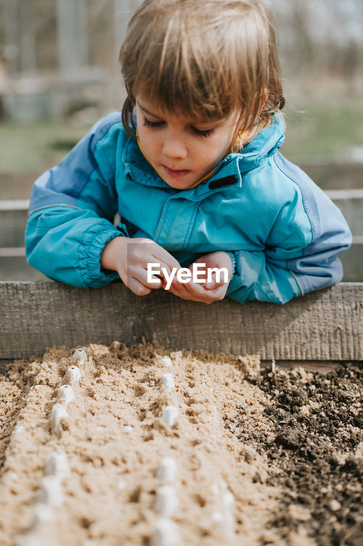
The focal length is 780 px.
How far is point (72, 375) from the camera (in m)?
0.90
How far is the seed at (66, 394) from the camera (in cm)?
85.4
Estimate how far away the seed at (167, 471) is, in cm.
74.7
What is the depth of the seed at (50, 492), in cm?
72.0
